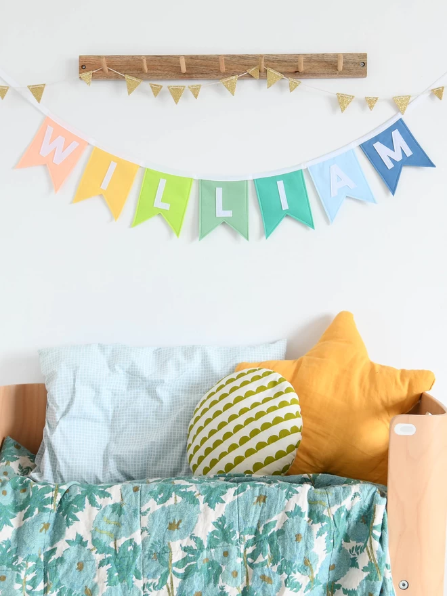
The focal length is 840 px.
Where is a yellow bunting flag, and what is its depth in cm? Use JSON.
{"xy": [107, 180], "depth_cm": 181.3}
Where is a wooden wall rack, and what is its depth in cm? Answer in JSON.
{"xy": [225, 65], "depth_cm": 176.1}
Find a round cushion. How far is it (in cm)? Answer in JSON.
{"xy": [246, 425], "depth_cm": 158.4}
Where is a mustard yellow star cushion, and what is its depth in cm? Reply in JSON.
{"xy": [346, 403], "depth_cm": 159.2}
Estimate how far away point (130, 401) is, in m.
1.745
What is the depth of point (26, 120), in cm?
182.4
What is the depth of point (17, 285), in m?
1.842
